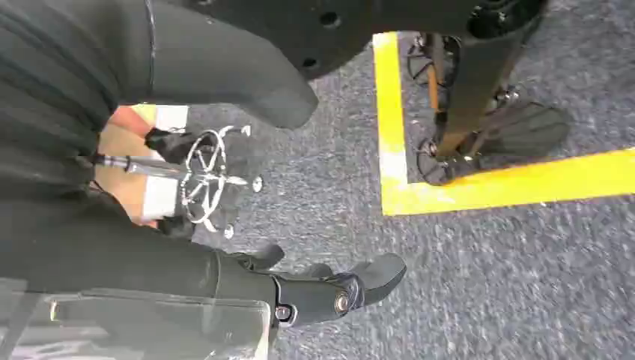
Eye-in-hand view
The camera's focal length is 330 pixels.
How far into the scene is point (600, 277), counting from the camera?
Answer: 50.5 cm
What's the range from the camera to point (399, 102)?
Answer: 80.6 cm
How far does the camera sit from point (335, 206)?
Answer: 89.3 cm
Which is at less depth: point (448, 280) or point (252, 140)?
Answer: Point (448, 280)
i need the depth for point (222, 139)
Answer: 130.8 cm
